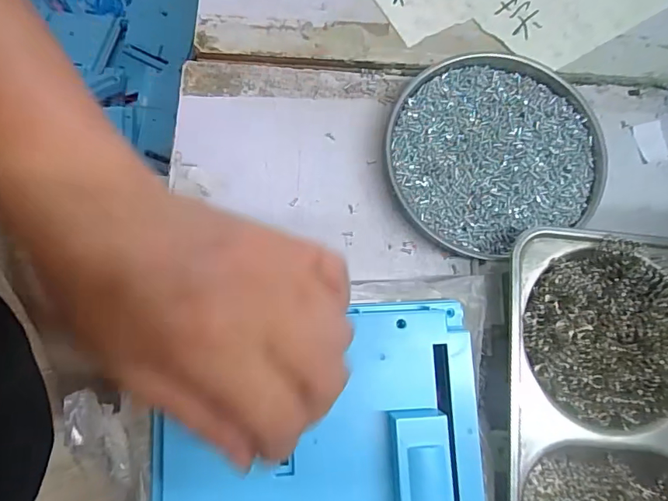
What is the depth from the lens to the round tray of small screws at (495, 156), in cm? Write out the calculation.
Opposite edges: (383, 152), (607, 154)
Physical size across the line of sight ≈ 14.6 cm
Apparent size = √((607 − 383)² + (154 − 152)²) = 224 px
Focal length ≈ 460 px
Distance = focal length × physical size / apparent size = 460 × 14.6 / 224 = 30.0 cm
